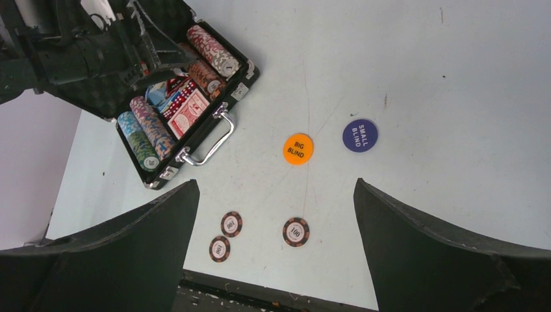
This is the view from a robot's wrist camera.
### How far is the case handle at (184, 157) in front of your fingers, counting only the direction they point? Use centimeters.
Approximately 23.0 cm.

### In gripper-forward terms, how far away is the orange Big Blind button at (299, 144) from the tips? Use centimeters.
Approximately 20.2 cm.

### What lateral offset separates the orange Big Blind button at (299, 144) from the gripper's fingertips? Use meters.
0.035 m to the right.

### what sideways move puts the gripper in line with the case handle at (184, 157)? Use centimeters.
16.3 cm to the left.

